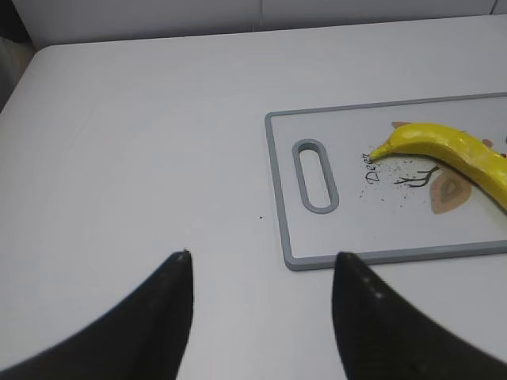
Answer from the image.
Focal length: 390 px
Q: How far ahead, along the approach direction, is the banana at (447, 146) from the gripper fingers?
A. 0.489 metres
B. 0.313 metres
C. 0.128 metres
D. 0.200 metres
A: B
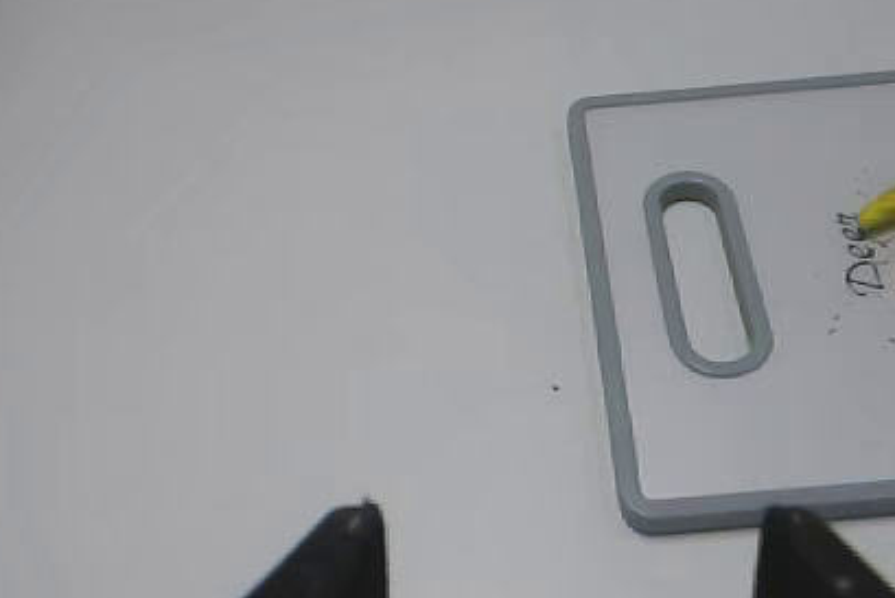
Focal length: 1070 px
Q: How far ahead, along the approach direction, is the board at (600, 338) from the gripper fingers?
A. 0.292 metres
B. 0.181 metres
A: A
